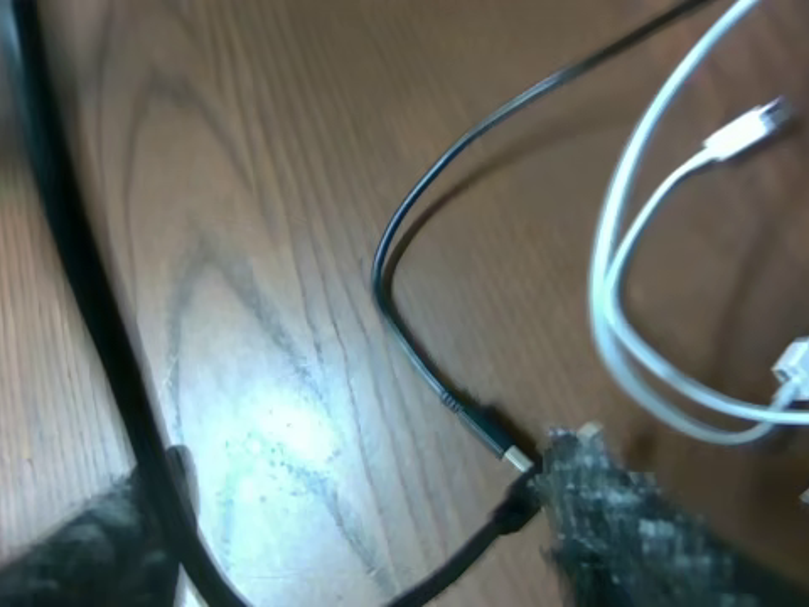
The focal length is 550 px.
The small white plug seen at x=804, y=368 lies roughly 7.0 inches from the fingertips.
